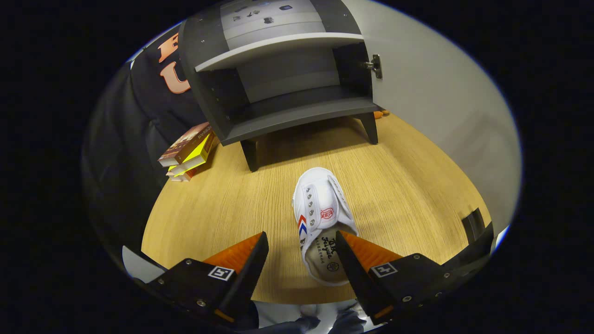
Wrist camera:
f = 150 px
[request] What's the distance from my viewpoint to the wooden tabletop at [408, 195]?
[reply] 23.3 cm.
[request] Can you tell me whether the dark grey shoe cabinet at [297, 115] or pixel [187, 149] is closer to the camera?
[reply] The dark grey shoe cabinet at [297, 115].
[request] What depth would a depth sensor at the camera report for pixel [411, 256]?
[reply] 6.9 cm.
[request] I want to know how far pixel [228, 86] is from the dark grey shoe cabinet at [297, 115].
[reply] 22.9 cm.
